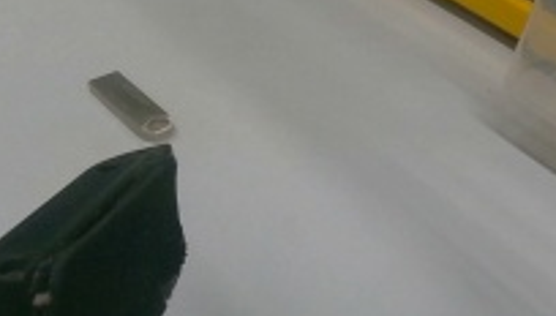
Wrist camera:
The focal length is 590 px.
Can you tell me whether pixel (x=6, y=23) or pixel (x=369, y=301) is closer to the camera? pixel (x=369, y=301)
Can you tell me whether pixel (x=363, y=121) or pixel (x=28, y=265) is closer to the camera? pixel (x=28, y=265)
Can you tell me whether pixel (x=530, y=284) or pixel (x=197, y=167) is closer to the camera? pixel (x=530, y=284)
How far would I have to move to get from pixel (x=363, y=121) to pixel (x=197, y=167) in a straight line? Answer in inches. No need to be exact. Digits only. 3
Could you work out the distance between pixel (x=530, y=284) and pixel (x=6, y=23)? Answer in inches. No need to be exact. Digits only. 9
